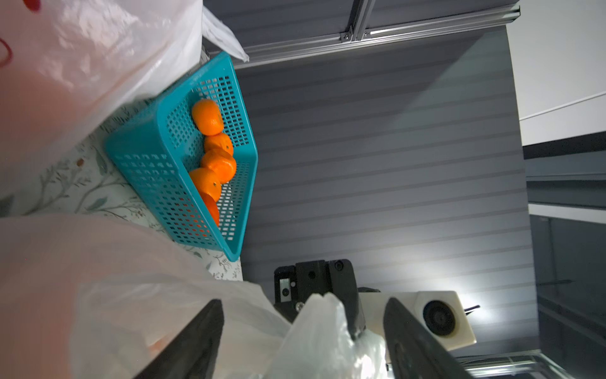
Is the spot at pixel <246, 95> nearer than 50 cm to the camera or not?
Nope

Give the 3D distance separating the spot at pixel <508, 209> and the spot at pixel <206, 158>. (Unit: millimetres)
891

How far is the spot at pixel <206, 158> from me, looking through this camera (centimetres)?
46.5

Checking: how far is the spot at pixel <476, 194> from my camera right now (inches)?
26.4

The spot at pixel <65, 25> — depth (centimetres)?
13.2

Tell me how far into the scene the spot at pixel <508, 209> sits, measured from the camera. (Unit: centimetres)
66.8

